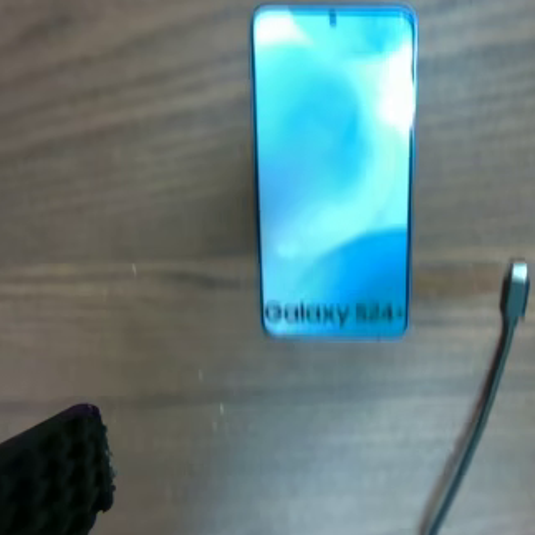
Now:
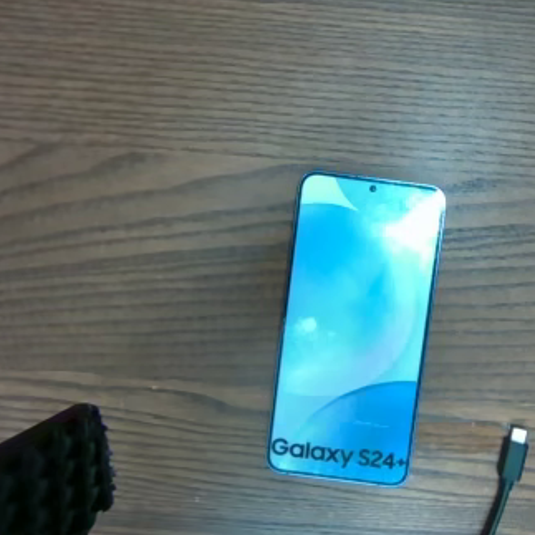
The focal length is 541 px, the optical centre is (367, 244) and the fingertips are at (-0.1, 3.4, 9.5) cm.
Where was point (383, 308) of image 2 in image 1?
[361, 156]
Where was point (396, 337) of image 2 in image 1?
[379, 185]
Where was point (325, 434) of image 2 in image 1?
[318, 296]
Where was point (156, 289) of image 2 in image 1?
[115, 167]
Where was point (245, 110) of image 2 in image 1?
out of view
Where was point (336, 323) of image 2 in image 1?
[313, 179]
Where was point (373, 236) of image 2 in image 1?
[340, 76]
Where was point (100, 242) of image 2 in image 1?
[44, 124]
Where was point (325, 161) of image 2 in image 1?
out of view
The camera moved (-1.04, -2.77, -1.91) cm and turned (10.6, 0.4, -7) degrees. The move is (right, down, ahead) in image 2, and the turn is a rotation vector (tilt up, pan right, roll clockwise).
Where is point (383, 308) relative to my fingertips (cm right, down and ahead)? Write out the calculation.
In image 1: (361, 156)
Lens distortion: small
Without the rotation = (361, 156) rotated by (-10.6, -0.4, 7) degrees = (362, 256)
Parallax in y = 256 - 308 = -52 px
Pixels from centre = 256 - 244 = 12 px
Depth = (focal length * move down - pixels from centre * move ahead) / parallax = (541 * (-2.77) - 12 * (-1.91)) / (-52) = (-1498.57 - (-22.92)) / (-52) = -1475.65 / (-52) = 28.4 cm
Right of the camera = (x - centre x) * depth / focal length = (383 - 367) * 28.4 / 541 = 0.8 cm
Down from the camera = (y - centre y) * depth / focal length = (308 - 244) * 28.4 / 541 = 3.4 cm
From the fingertips = (right, down, depth) - fingertips = (0.8, 3.4, 28.4) - (-0.1, 3.4, 9.5) = (0.9, 0.0, 18.9) cm
Between the fingers? no
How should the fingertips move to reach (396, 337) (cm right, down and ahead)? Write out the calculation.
In image 1: (379, 185)
Lens distortion: small
Without the rotation = (379, 185) rotated by (-10.6, -0.4, 7) degrees = (376, 287)
Parallax in y = 287 - 337 = -50 px
Pixels from centre = 287 - 244 = 43 px
Depth = (focal length * move down - pixels from centre * move ahead) / parallax = (541 * (-2.77) - 43 * (-1.91)) / (-50) = (-1498.57 - (-82.13)) / (-50) = -1416.44 / (-50) = 28.3 cm
Right of the camera = (x - centre x) * depth / focal length = (396 - 367) * 28.3 / 541 = 1.5 cm
Down from the camera = (y - centre y) * depth / focal length = (337 - 244) * 28.3 / 541 = 4.9 cm
From the fingertips = (right, down, depth) - fingertips = (1.5, 4.9, 28.3) - (-0.1, 3.4, 9.5) = (1.6, 1.5, 18.8) cm
Between the fingers? no
